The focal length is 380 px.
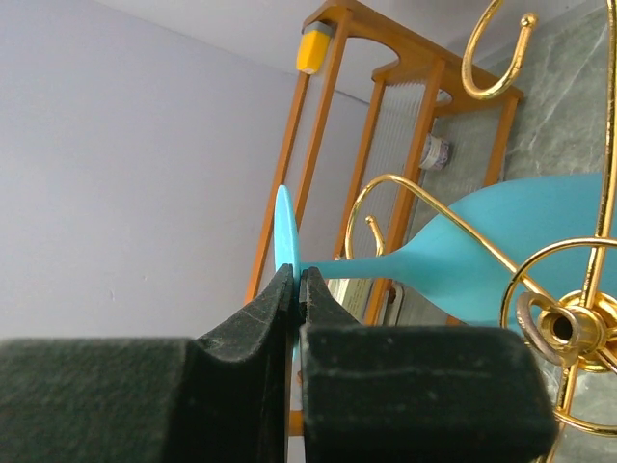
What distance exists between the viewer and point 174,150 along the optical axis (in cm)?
63.4

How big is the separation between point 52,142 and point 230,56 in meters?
0.327

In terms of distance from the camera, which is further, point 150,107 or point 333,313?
point 150,107

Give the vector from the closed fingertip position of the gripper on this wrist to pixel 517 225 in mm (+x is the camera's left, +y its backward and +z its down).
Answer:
(-88, -9, -18)

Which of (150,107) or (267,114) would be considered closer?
(150,107)

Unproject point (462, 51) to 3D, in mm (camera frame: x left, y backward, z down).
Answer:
(-242, -620, -292)

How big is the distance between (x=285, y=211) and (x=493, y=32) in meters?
0.569

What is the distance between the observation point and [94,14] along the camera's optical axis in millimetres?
589

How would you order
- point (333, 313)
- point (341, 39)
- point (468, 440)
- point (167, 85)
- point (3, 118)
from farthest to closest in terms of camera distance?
point (167, 85)
point (3, 118)
point (341, 39)
point (333, 313)
point (468, 440)

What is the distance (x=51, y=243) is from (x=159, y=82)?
30.5cm

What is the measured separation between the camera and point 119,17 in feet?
1.985

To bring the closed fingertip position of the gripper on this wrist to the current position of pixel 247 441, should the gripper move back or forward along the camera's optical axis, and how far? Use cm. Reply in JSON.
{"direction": "back", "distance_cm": 9.5}

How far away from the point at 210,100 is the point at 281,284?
0.616 m

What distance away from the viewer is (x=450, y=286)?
16.5cm

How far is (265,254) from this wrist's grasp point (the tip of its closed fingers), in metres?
0.340

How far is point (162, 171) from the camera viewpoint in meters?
0.622

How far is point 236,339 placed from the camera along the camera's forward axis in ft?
0.267

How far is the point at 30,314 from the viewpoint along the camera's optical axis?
0.536 meters

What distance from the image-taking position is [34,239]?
542mm

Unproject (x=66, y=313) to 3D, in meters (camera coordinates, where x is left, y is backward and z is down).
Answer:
(0.369, -0.554, 0.124)

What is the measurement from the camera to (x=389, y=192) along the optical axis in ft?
1.808

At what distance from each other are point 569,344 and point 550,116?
0.479 meters

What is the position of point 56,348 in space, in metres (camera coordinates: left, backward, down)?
(0.023, -0.033, 0.011)

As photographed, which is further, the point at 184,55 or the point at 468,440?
the point at 184,55

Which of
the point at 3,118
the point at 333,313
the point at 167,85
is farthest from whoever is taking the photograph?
the point at 167,85

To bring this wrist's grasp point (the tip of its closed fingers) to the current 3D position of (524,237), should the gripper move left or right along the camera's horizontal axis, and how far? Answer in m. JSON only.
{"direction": "right", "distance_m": 0.090}

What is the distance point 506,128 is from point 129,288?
0.605 metres
